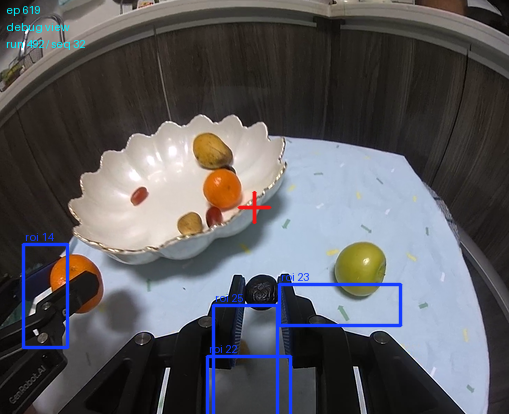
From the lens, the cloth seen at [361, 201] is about 10.3 in away.
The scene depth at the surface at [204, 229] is 9.2 in.
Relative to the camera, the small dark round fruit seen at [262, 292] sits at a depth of 4.3 in.
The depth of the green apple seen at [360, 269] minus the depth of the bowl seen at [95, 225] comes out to -2.0 in.
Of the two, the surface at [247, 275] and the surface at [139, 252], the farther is the surface at [247, 275].
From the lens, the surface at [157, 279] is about 7.7 in away.
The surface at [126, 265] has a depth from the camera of 8.2 in.
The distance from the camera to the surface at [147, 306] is 6.8 in.
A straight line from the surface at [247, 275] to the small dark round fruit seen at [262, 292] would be 3.6 in long.
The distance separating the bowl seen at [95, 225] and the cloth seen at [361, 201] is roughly 13.4 in.
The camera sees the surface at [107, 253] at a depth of 5.6 in.
